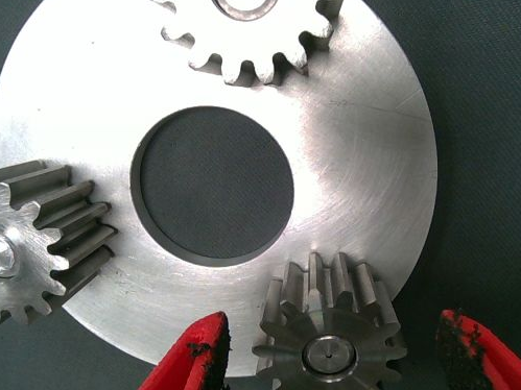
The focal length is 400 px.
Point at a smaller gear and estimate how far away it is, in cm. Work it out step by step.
Location: (331, 338)
Opposite edges: (254, 348), (397, 320)
Span in the image = √((397 - 254)² + (348 - 320)²) = 146 px
Real span ≈ 3.7 cm
Depth = focal length × real span / span in the image = 400 × 3.7 / 146 = 10.1 cm
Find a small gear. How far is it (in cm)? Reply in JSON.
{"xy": [34, 237], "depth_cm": 10.1}
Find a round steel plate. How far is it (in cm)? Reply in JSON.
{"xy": [92, 77], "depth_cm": 11.4}
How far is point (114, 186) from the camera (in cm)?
12.4
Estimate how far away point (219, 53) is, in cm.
9.0
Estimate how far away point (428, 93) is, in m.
0.121
